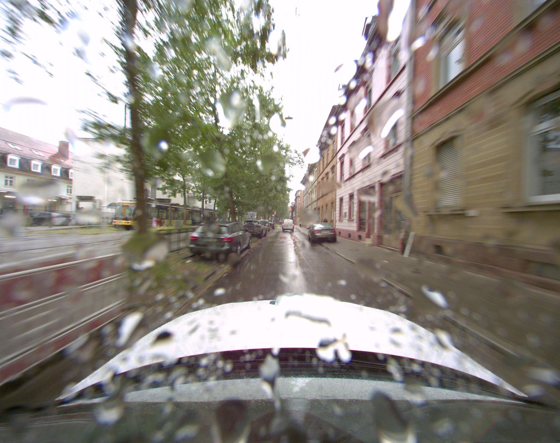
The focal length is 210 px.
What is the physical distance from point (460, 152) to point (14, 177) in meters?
66.1

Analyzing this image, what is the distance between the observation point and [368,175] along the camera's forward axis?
12638mm

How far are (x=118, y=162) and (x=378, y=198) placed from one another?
10994 mm

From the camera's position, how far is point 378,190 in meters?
11.2

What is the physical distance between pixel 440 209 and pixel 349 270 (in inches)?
141

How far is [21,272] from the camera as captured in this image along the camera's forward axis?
2.00 metres

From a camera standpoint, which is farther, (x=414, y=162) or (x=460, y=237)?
(x=414, y=162)

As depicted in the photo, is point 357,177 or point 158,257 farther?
point 357,177

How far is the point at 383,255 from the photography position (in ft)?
28.9

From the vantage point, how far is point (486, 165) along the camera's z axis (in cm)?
519

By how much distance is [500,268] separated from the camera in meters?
4.77

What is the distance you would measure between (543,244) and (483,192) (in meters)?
1.69

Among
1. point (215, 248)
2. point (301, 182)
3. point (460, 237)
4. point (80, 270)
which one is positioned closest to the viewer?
point (80, 270)

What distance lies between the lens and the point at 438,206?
7.05 metres

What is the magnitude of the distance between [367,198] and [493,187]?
893cm

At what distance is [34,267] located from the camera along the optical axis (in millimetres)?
2114

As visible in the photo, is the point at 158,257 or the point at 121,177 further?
the point at 121,177

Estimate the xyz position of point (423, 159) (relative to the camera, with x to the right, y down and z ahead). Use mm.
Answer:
(5073, -2192, 7616)

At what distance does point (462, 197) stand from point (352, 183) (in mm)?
10032

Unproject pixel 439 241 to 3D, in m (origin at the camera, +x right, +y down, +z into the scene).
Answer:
(4.95, 0.65, 6.65)

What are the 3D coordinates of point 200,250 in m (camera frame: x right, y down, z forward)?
(-2.93, 1.04, 7.35)

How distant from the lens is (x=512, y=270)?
4.52 metres

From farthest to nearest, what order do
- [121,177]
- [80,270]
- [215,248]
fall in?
[121,177]
[215,248]
[80,270]
